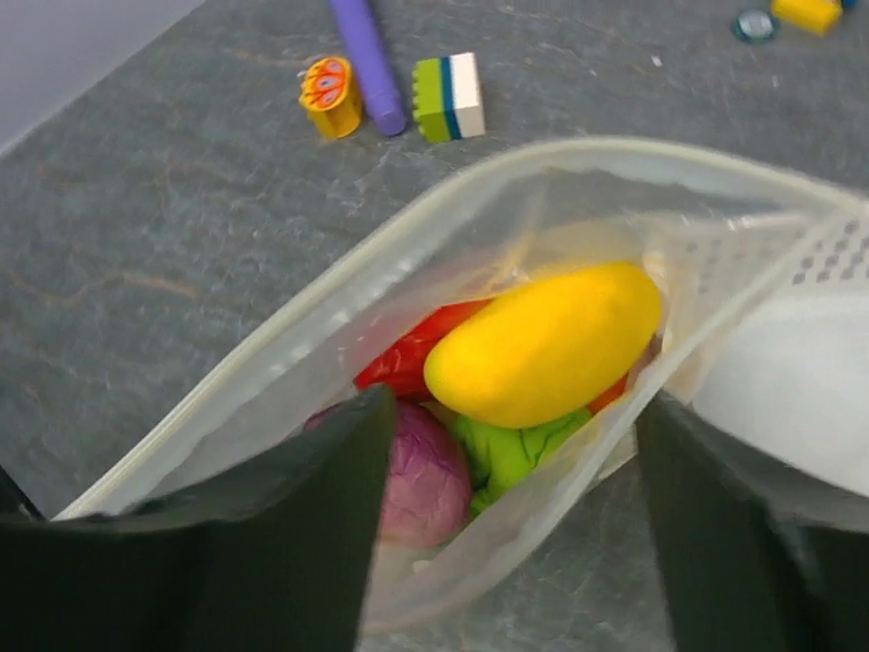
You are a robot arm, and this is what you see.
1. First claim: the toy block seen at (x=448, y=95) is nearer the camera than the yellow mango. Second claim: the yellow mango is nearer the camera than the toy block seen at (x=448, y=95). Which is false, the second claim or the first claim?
the first claim
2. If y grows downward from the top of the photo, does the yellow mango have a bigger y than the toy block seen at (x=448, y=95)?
yes
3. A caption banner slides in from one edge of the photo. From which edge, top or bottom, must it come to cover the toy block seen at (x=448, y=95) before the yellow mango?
top
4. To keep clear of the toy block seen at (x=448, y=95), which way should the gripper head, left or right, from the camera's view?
right
